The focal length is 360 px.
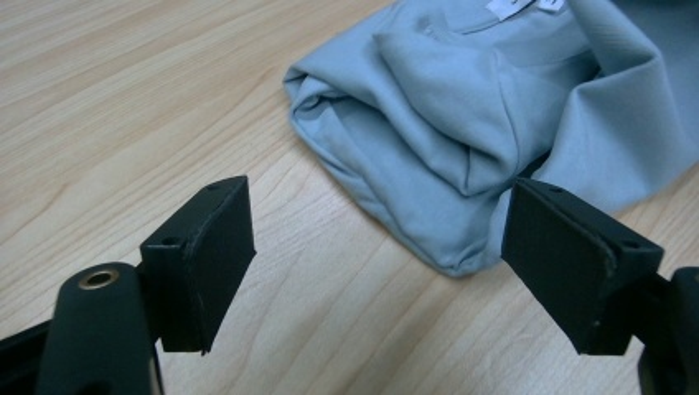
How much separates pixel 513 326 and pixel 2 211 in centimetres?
21.5

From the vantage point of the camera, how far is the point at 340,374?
0.120 m

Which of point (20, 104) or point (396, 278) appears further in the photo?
point (20, 104)

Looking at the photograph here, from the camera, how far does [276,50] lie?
8.07 inches

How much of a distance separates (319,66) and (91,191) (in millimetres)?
117

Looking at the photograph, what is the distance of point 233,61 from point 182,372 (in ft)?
0.520

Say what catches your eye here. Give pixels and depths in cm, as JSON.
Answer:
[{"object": "shirt", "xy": [460, 106], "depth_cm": 13.9}]

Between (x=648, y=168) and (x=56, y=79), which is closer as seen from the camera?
(x=648, y=168)

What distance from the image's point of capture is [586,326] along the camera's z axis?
0.068 metres

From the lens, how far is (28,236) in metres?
0.148

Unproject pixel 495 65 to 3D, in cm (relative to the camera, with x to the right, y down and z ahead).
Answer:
(6.0, -5.5, 14.8)

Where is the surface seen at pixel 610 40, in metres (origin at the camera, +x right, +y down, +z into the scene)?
(0.096, -0.058, 0.131)

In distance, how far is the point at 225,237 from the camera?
0.077 meters

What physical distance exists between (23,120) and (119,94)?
0.153ft

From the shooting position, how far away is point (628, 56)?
0.128 meters

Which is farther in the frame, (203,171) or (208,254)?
(203,171)

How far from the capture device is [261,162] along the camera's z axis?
0.542 feet

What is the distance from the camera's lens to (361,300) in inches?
5.21
